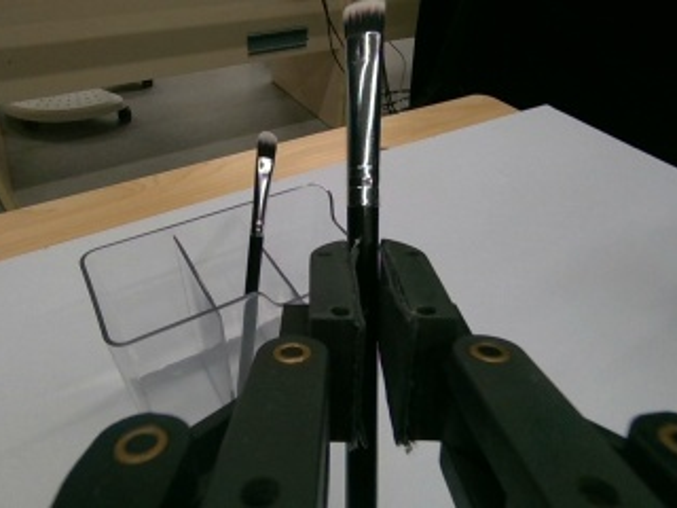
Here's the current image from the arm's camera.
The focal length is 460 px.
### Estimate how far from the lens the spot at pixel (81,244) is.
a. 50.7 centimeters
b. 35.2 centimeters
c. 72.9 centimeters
b

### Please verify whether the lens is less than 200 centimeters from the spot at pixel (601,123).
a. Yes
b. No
a

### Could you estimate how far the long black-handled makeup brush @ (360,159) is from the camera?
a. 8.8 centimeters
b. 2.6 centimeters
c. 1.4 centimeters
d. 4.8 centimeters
a

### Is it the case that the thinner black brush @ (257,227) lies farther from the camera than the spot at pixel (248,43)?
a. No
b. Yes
a

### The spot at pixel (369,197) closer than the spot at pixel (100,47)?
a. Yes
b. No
a

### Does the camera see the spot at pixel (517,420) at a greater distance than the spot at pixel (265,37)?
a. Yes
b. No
b

